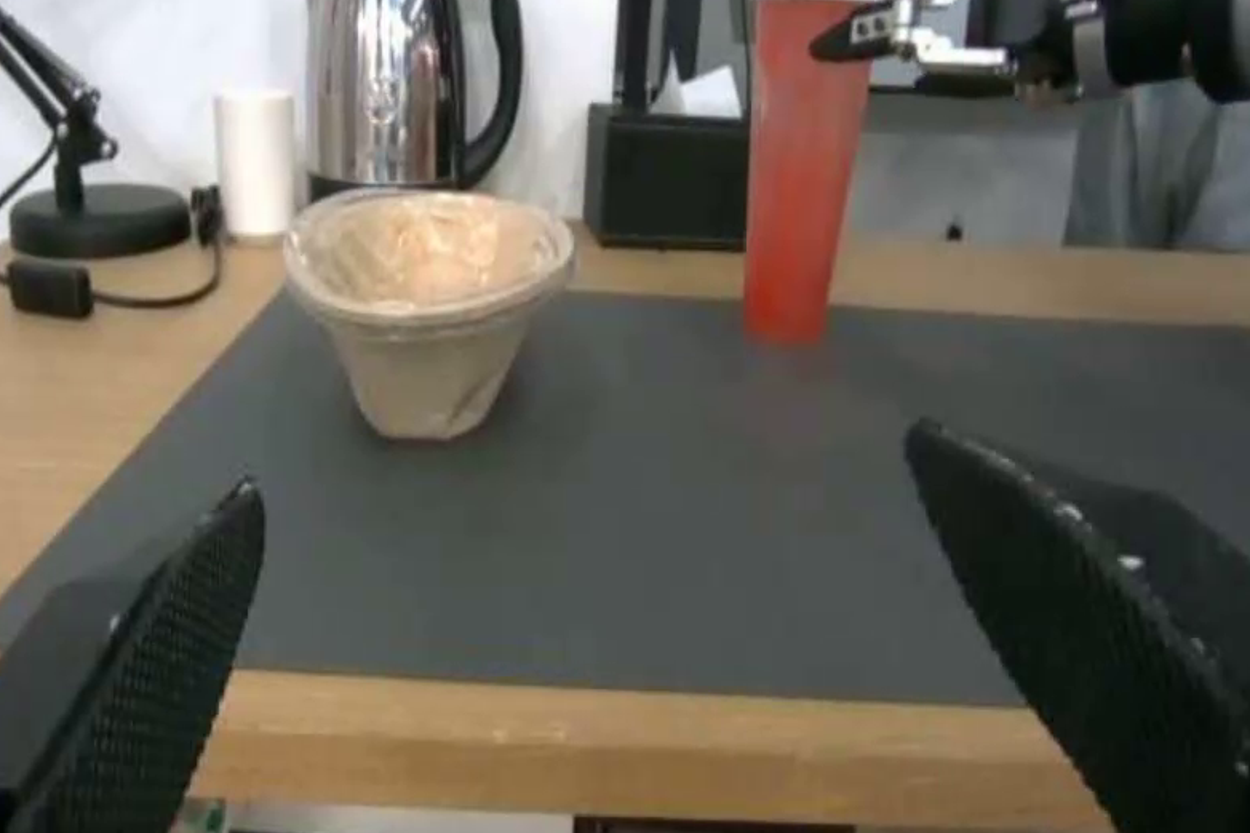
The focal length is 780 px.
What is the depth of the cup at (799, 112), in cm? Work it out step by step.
True span ≈ 6.9 cm
Edges: (752, 103), (862, 125)
Span in the image = √((862 - 752)² + (125 - 103)²) = 112 px
Depth = focal length · true span / span in the image = 780 · 6.9 / 112 = 48.1 cm
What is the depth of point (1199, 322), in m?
0.635
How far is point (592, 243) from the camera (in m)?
0.773
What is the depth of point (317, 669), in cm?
24.9
